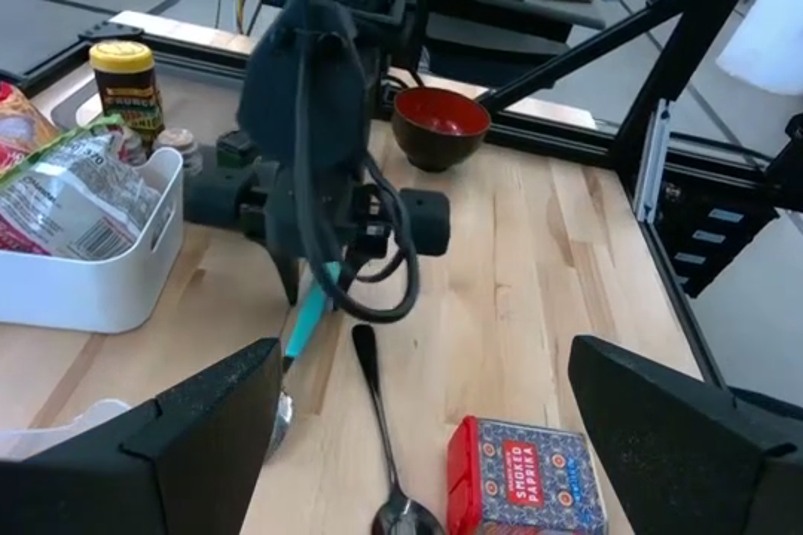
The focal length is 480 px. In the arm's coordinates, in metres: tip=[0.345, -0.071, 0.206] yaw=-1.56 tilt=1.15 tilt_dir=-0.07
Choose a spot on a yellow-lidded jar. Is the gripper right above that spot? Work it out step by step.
Yellow-lidded jar: at (121, 58)
Spot straight below the gripper: below the picture
Offset right in the picture ≈ -0.219 m
Offset up in the picture ≈ 0.353 m
Picture right, in the arm's axes = (cos(yaw), sin(yaw)) = (cos(-1.56), sin(-1.56)) = (0.011, -1.000)
Picture up, in the arm's axes = (-sin(yaw), cos(yaw)) = (1.000, 0.011)
Move = offset right × picture right + offset up × picture up = -0.219 × (0.011, -1.000) + 0.353 × (1.000, 0.011) = (0.351, 0.223) m
Target = tip + move = (0.345, -0.071) + (0.351, 0.223) = (0.696, 0.152) m
Distance to move = √(0.351² + 0.223²) = 0.416 m
Lined up (within 0.02 m)? 0.416 ≥ 0.02, so no
